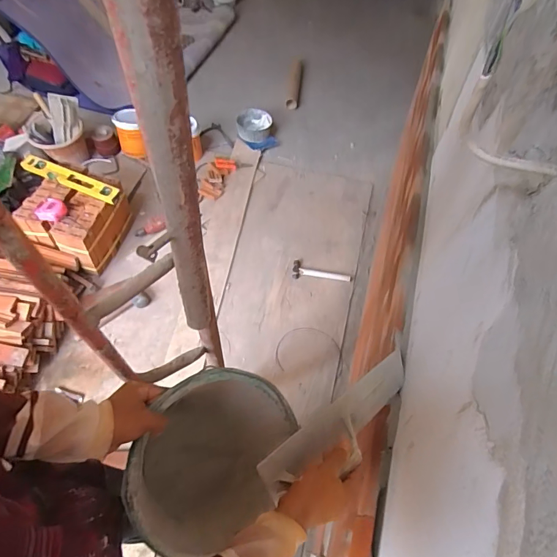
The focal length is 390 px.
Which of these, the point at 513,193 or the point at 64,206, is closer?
the point at 513,193

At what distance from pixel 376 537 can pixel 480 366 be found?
347 mm

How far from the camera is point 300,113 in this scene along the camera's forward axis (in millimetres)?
2296

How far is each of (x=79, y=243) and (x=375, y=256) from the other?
3.881 ft

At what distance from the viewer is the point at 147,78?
12.99 inches

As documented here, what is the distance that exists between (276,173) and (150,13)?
1.789 meters

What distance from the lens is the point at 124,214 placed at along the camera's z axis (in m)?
1.739

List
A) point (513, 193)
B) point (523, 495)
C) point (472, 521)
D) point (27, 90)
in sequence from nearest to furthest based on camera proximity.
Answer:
point (523, 495) → point (472, 521) → point (513, 193) → point (27, 90)

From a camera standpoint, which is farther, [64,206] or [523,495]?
[64,206]

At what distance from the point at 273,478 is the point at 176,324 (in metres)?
1.114

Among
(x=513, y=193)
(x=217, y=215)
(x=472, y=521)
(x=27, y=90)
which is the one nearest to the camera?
(x=472, y=521)

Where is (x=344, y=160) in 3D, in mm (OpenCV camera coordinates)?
(357, -606, 2121)

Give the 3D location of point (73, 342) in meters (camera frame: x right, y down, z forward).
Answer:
(-0.763, 0.251, 1.491)

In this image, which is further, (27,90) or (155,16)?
(27,90)

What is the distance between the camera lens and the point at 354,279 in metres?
1.655

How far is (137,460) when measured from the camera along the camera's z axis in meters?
0.493

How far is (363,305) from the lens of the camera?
5.155 ft

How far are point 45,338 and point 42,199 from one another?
1.837 feet

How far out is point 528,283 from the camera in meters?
0.319

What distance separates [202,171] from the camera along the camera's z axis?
79.01 inches

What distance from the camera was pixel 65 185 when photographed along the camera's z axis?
1.620 meters

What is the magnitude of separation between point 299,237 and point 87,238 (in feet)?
2.853

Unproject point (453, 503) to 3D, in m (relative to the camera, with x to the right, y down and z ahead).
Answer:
(0.165, 0.212, 0.332)
